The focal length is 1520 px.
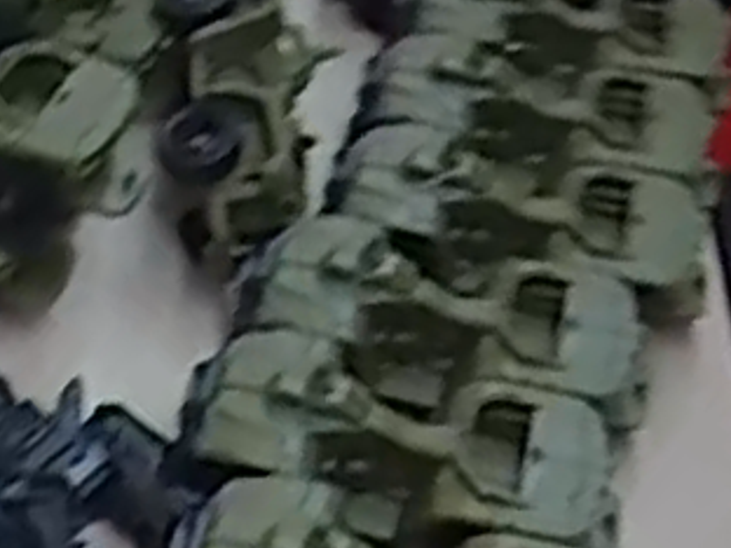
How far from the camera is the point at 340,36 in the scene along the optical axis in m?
0.949

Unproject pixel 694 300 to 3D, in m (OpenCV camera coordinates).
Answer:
(0.160, 0.013, 0.770)

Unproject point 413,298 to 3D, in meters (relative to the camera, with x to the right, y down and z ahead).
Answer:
(0.022, 0.011, 0.710)

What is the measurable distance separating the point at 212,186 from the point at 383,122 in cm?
11.0

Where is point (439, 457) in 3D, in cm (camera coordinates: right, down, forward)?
(3.1, 7.9, 66.3)

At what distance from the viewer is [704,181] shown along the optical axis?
810 mm

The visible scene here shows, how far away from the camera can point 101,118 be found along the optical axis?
26.99 inches

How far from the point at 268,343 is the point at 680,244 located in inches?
8.44

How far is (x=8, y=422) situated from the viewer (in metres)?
0.690

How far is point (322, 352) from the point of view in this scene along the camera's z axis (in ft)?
2.208

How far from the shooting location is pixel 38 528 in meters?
0.645

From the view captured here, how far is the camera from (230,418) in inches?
25.65

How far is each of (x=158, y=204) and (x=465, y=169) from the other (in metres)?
0.172

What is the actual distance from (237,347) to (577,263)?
16.9 cm

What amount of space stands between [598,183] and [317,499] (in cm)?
25.1

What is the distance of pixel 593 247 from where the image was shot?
0.751 m

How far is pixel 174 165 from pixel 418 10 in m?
0.205

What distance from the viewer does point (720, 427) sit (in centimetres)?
79.3
